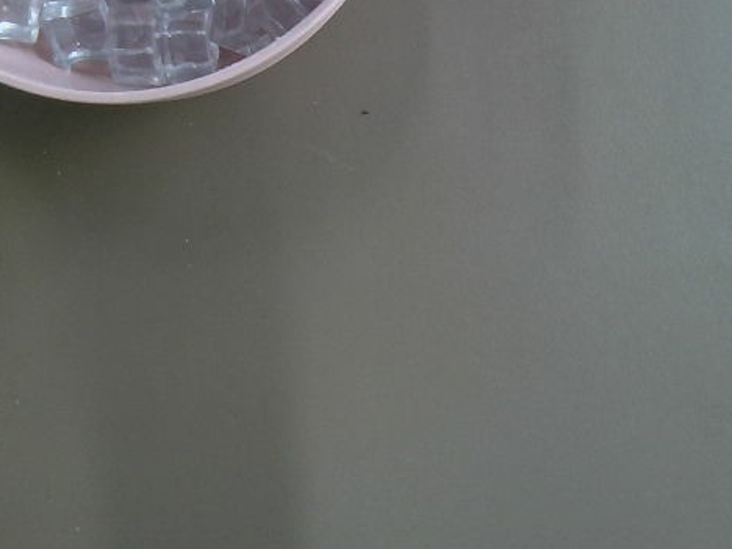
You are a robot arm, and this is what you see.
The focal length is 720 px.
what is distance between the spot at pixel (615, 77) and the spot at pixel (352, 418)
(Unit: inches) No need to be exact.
8in.

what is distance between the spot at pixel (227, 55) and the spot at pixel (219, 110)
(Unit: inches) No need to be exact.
2in.

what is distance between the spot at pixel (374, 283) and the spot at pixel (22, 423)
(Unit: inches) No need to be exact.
7in.

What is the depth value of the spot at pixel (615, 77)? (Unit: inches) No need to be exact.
13in.

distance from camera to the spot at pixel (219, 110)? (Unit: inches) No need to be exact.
13in.

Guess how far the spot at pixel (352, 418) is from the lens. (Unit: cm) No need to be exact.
33cm.

